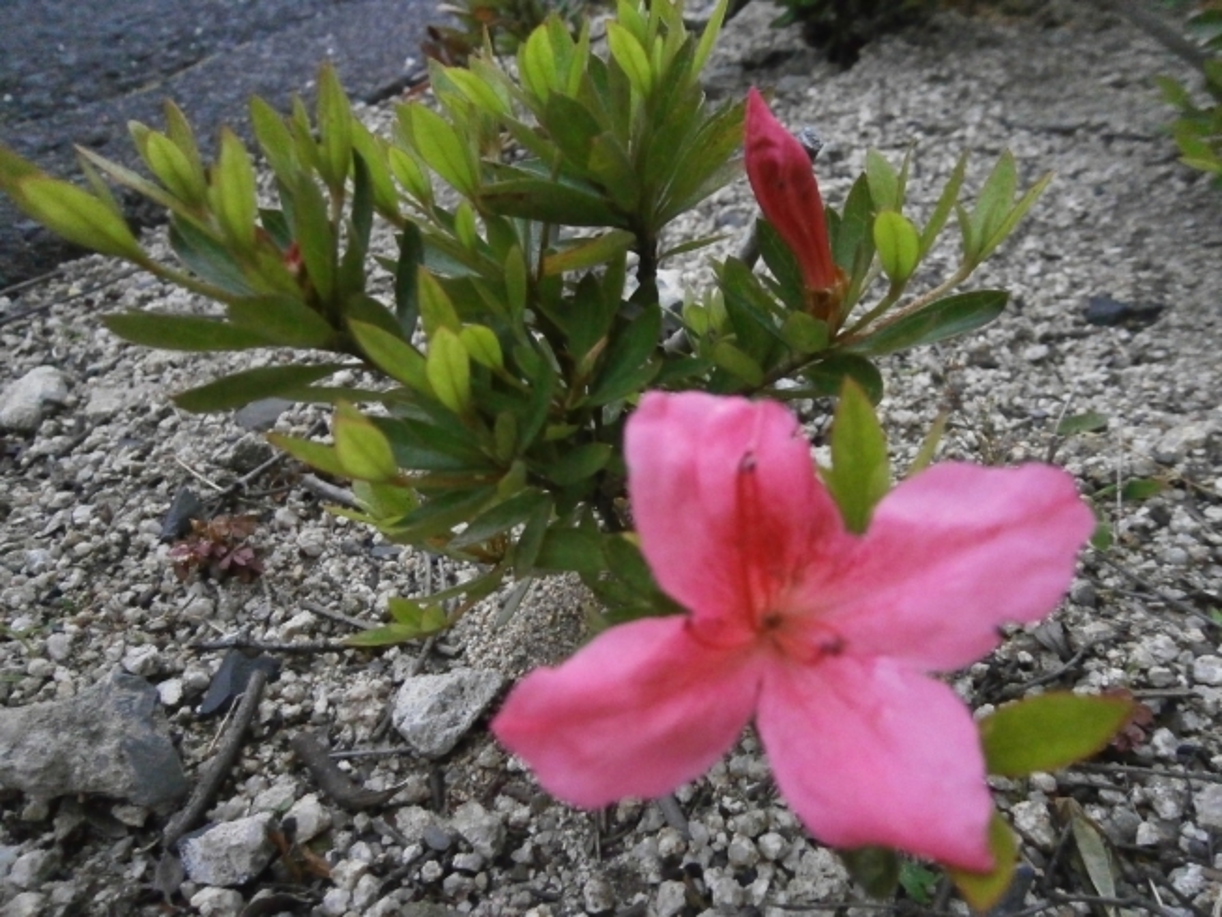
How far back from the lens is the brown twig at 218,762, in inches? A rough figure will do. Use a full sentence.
The camera sees the brown twig at 218,762 at a depth of 9 in.
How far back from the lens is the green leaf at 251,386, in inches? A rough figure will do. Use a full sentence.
The camera sees the green leaf at 251,386 at a depth of 7 in.
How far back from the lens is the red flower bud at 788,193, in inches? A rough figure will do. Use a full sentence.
The camera sees the red flower bud at 788,193 at a depth of 7 in.
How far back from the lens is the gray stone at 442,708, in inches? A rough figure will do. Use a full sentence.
The camera sees the gray stone at 442,708 at a depth of 9 in.
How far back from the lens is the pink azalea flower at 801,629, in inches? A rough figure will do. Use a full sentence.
The camera sees the pink azalea flower at 801,629 at a depth of 6 in.
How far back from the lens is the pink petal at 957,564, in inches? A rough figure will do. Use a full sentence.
The camera sees the pink petal at 957,564 at a depth of 5 in.
